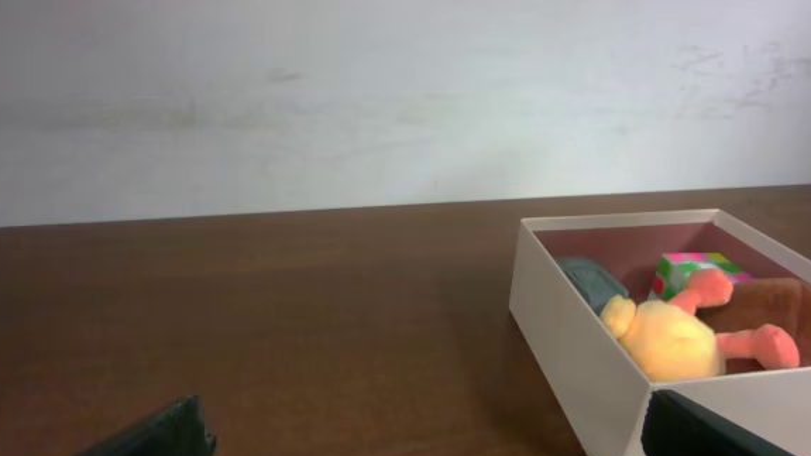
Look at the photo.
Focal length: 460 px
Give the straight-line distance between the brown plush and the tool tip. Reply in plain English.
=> Straight-line range from the fingertips to the brown plush: 310mm.
